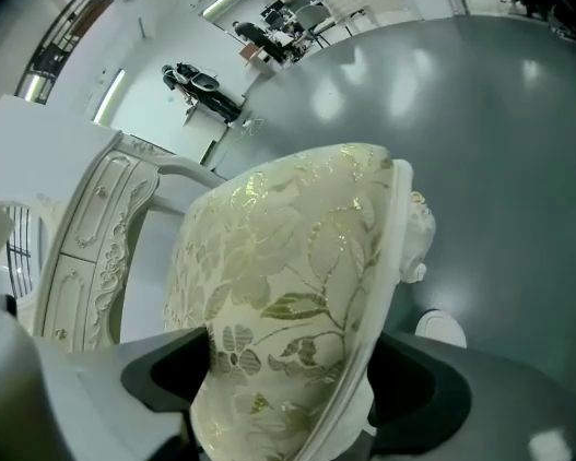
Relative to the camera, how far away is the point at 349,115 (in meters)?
0.674

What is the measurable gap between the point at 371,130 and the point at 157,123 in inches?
151.27

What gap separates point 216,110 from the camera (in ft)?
8.288

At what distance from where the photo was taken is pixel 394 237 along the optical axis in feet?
0.245

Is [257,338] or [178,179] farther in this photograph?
[178,179]

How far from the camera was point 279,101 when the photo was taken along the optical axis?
142.7cm

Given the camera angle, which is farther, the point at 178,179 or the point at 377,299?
the point at 178,179

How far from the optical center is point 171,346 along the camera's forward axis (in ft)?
0.196

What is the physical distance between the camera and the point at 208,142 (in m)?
3.173

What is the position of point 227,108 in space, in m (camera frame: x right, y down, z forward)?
(-1.051, -2.210, 2.567)

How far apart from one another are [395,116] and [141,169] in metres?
0.920

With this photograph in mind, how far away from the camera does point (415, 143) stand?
42.1 cm

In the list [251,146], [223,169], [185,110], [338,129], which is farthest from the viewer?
[185,110]

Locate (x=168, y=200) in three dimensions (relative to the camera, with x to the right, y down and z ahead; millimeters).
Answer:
(-659, -182, 804)

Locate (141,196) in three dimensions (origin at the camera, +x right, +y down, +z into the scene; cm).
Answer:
(-47.1, -12.4, 43.1)

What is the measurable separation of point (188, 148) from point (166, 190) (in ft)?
9.380

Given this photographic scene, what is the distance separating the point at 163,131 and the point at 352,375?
409.4 cm

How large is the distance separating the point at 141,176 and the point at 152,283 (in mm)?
989

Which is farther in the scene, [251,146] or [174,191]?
[251,146]

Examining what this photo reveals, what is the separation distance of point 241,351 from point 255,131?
1.837 metres

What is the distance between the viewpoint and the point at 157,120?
246.1 centimetres

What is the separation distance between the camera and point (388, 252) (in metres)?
0.073

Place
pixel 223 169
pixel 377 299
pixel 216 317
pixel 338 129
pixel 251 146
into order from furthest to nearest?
pixel 223 169 > pixel 251 146 > pixel 338 129 > pixel 216 317 > pixel 377 299
